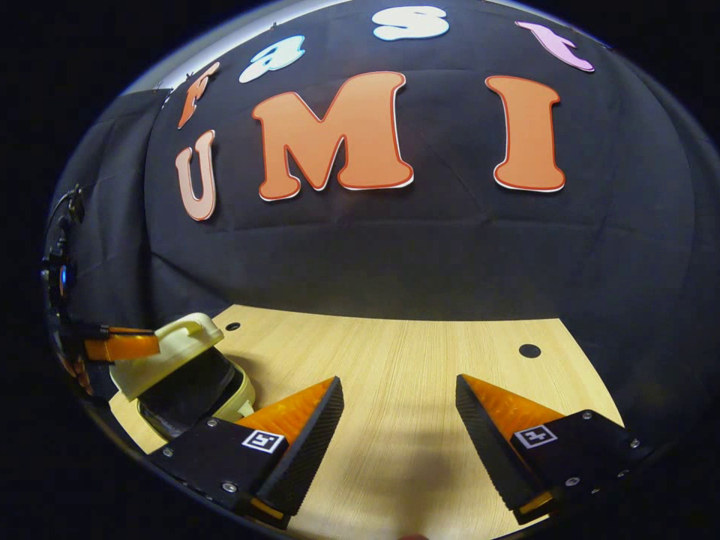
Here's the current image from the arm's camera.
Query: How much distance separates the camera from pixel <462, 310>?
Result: Roughly 54.9 cm.
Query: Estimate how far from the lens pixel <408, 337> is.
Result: Roughly 55.9 cm.
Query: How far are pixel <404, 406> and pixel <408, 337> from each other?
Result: Roughly 22.4 cm.
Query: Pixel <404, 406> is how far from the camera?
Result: Roughly 35.9 cm.
